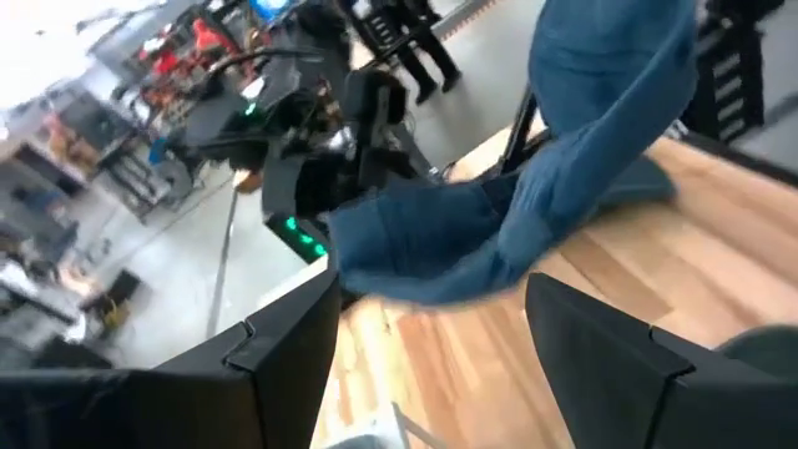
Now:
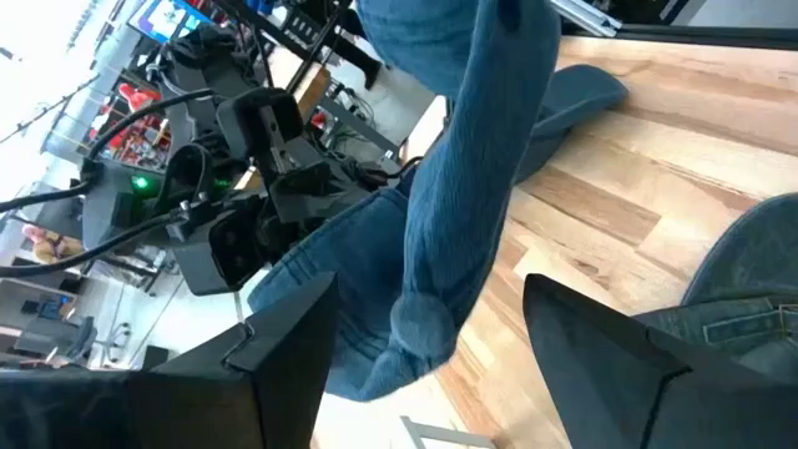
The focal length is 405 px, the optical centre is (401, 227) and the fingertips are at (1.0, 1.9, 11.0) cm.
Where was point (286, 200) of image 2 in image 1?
[370, 166]
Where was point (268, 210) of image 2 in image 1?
[348, 169]
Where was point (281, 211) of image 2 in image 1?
[361, 173]
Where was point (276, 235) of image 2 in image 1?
[344, 192]
